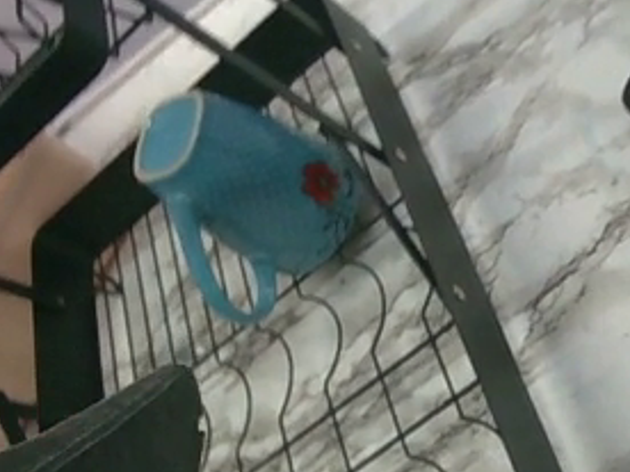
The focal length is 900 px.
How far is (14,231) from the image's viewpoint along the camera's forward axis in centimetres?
66.3

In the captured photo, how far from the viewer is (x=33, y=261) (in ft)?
2.170

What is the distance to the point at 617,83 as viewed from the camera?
459mm

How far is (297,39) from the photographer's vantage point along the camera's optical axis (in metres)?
0.594

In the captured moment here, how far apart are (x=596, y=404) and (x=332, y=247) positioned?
0.181m

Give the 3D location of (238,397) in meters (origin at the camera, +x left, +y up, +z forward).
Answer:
(0.046, -0.101, 0.571)

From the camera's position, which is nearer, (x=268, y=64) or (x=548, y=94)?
(x=548, y=94)

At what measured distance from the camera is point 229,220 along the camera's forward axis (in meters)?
0.488

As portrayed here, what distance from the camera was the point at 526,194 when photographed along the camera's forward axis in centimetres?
47.5

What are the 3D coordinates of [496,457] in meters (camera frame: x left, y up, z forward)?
(-0.088, -0.108, 0.427)

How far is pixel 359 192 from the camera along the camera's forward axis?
0.531 meters

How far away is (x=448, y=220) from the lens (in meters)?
0.465

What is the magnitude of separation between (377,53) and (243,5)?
0.212 meters

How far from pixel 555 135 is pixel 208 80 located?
240 millimetres

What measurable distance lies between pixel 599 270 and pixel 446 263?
0.077 m

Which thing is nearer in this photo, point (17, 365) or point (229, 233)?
point (229, 233)

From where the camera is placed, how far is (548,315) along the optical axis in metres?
0.435

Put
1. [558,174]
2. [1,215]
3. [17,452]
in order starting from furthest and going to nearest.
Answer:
[1,215], [558,174], [17,452]

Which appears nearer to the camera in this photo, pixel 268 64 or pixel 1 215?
pixel 268 64

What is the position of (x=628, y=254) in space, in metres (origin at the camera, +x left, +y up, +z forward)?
(-0.151, -0.009, 0.416)

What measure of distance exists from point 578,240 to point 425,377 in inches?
4.31

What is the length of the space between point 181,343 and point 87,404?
7.0 centimetres

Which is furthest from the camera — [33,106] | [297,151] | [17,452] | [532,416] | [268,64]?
[268,64]
